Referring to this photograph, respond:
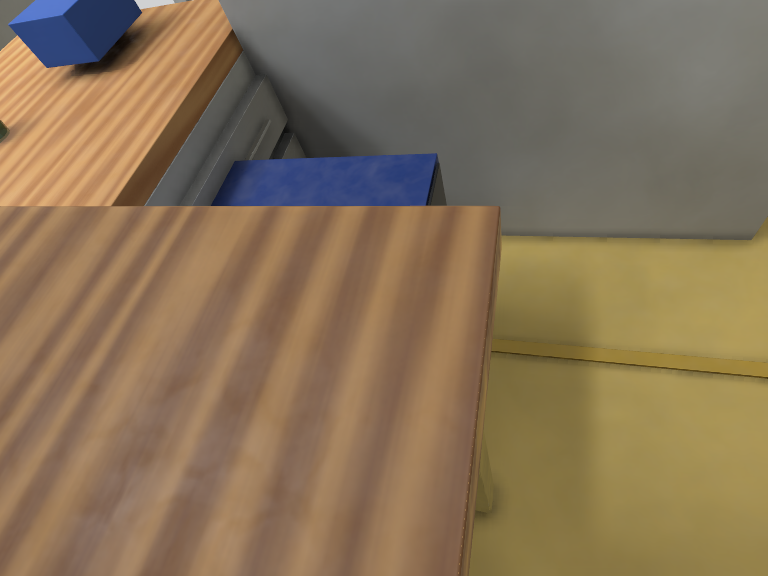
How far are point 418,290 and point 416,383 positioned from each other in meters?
0.065

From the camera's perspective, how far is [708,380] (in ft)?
3.382

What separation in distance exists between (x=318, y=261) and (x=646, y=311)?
42.94 inches

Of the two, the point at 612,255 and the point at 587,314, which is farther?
the point at 612,255

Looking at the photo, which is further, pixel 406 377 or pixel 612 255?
pixel 612 255

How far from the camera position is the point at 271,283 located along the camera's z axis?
334 millimetres

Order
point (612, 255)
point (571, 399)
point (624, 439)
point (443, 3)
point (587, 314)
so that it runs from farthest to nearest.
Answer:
point (612, 255)
point (587, 314)
point (571, 399)
point (624, 439)
point (443, 3)

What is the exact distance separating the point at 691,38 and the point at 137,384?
1025mm

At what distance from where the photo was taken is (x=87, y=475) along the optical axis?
0.926 feet

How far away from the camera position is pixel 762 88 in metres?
0.864

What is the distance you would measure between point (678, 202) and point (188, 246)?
119.3cm

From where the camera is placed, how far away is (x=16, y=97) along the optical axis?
1064 mm

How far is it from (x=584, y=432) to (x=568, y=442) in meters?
0.044

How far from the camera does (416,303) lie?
11.61 inches

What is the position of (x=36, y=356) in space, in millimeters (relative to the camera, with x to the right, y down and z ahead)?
(-268, 53, 349)

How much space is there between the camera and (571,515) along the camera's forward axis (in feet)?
3.119

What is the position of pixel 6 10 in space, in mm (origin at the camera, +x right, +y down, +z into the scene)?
(-1309, -962, 1567)

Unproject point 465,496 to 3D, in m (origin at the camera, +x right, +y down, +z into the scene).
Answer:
(0.041, 0.104, 0.226)

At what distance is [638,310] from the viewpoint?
1158 mm

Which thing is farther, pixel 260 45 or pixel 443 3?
pixel 260 45

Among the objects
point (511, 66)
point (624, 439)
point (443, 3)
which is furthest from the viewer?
point (624, 439)

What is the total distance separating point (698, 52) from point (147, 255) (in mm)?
989

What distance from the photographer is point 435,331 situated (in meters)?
0.281
